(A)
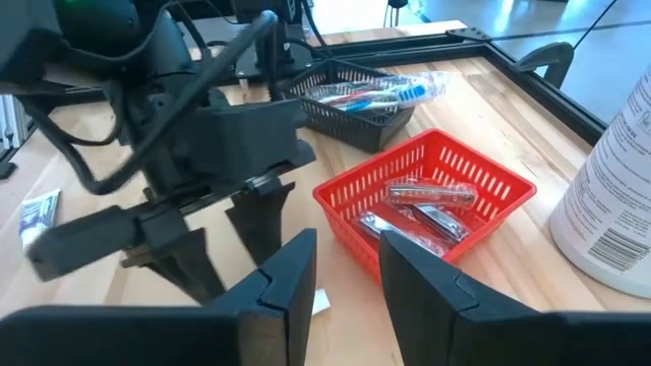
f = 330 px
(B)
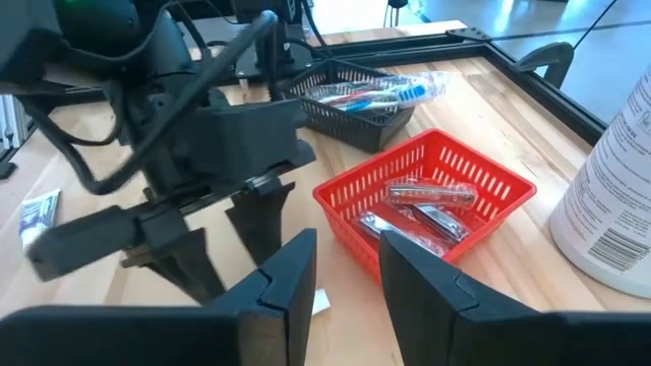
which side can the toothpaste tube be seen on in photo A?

left

